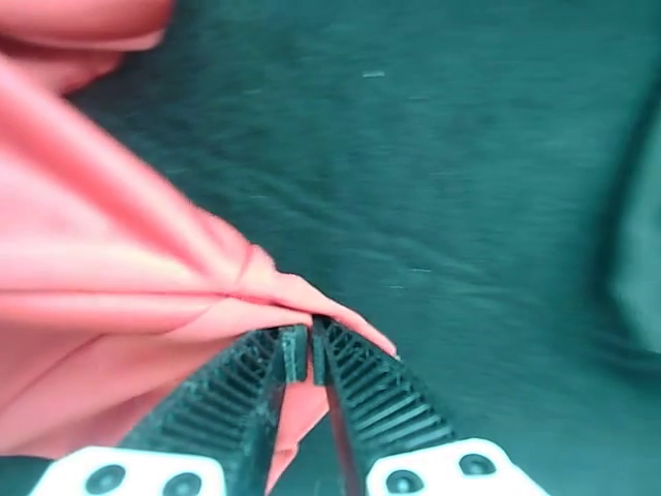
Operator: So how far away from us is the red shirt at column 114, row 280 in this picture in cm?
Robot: ~12.9 centimeters
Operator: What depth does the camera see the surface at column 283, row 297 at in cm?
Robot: ~13.1 centimeters
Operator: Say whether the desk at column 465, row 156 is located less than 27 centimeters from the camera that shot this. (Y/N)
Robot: Y
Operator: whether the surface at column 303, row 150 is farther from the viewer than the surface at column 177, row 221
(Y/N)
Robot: Y
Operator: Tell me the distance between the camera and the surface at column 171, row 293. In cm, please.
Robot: ~13.1 centimeters
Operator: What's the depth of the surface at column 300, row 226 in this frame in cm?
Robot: ~17.5 centimeters
